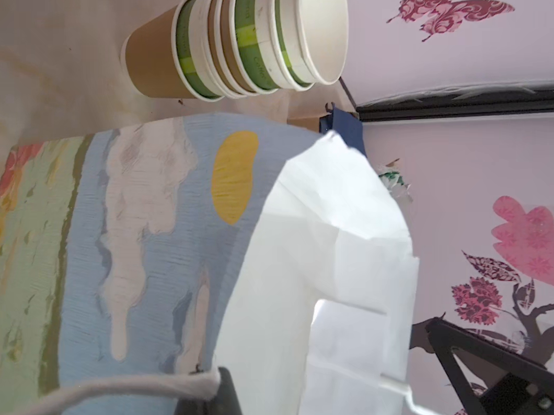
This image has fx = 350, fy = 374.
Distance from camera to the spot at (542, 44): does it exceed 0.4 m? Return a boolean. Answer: true
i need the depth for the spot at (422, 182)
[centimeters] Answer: 90.9 cm.
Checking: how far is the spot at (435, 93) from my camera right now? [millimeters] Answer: 933 mm or so.
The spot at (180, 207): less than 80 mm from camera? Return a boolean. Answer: false
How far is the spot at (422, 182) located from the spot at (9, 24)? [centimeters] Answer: Around 86.6 cm.
